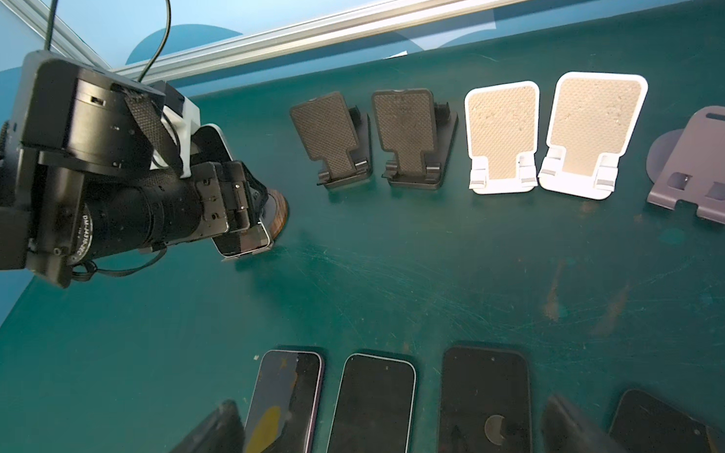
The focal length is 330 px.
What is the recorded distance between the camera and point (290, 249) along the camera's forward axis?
16.88 inches

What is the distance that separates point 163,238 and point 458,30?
0.474 meters

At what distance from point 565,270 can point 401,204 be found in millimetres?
190

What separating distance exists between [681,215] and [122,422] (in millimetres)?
613

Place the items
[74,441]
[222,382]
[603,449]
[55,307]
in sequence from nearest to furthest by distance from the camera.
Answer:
[603,449] → [222,382] → [74,441] → [55,307]

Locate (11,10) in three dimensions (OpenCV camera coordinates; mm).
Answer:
(-581, -333, 598)

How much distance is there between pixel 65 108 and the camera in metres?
0.226

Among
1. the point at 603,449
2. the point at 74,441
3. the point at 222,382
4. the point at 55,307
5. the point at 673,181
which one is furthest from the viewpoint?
the point at 55,307

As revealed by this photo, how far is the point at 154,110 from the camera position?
0.853ft

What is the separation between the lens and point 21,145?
0.709 feet

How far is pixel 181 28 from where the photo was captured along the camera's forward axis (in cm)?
58.5

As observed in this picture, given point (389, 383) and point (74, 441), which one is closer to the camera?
point (389, 383)

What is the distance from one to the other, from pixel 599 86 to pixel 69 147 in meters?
0.400

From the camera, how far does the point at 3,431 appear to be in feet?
1.430

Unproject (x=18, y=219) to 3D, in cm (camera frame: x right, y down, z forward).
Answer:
(-20.7, -0.3, 21.2)

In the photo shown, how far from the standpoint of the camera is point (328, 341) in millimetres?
346

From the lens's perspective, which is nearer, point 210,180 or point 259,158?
point 210,180

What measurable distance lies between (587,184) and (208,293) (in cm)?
45.5

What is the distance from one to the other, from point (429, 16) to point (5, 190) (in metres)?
0.465

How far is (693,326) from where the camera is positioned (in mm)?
241

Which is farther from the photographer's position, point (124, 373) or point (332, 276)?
point (124, 373)

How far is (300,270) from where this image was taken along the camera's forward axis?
16.00 inches

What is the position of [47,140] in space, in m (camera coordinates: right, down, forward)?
(-0.199, -0.050, 0.223)
